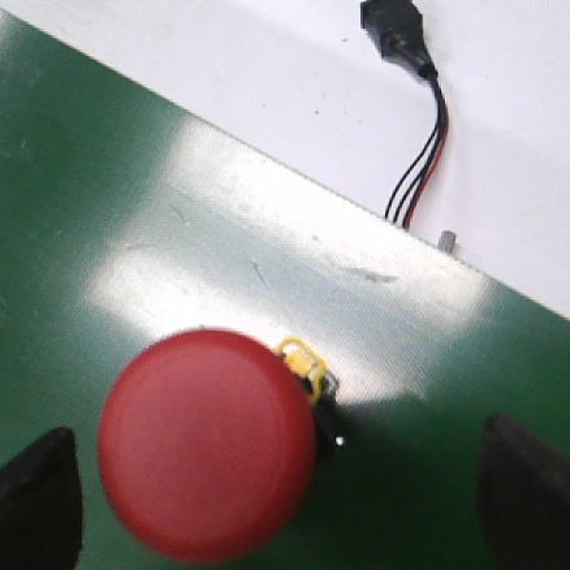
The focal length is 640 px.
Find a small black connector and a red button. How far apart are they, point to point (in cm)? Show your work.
Small black connector: at (391, 22), depth ≈ 26.9 cm
Red button: at (206, 443), depth ≈ 10.0 cm
Offset across the image ≈ 14.9 cm
Depth offset = 26.9 - 10.0 = 16.9 cm
Straight-line distance = √(offset across the image² + depth offset²) = √(14.9² + 16.9²) = 22.5 cm
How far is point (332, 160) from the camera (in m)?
0.271
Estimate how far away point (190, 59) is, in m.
0.291
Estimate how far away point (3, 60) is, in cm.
21.8
